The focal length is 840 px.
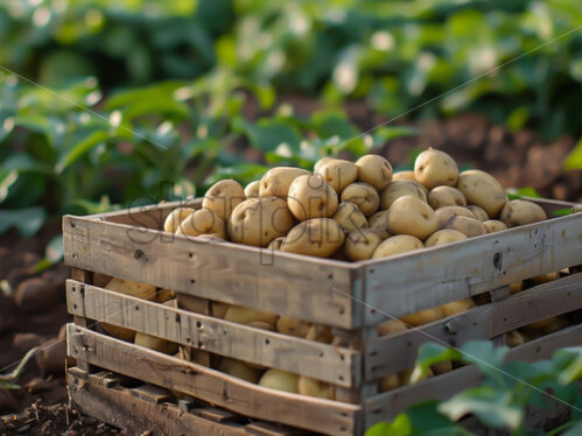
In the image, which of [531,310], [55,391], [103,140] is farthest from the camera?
[103,140]

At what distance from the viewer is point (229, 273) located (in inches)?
88.9

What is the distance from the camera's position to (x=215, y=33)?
29.6 ft

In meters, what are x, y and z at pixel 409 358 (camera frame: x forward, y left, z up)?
(2.21, -0.31, -0.37)

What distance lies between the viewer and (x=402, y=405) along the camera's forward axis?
218cm

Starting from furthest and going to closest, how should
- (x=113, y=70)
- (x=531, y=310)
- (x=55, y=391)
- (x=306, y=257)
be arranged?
(x=113, y=70)
(x=55, y=391)
(x=531, y=310)
(x=306, y=257)

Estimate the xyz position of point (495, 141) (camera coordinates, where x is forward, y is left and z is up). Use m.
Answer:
(6.56, -1.57, 0.59)

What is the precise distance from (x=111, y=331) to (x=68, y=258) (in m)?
0.27

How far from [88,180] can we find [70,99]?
19.5 inches

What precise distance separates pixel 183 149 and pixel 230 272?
2.29 meters

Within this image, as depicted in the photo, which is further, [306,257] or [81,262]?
[81,262]

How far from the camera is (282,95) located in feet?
27.7

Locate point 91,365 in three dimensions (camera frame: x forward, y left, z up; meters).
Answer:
(2.67, 0.64, -0.47)

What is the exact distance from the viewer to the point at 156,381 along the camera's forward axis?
97.5 inches

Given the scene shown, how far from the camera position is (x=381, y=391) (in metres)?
2.21

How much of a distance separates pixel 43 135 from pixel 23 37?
3.02 m

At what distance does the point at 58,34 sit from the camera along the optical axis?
7.31 meters

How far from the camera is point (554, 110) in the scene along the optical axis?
6.45m

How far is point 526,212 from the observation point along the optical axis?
273 centimetres

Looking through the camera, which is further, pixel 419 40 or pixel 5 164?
pixel 419 40

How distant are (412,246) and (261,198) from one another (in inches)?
18.4

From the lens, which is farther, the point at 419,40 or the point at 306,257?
the point at 419,40

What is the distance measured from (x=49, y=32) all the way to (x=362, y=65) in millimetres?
2781
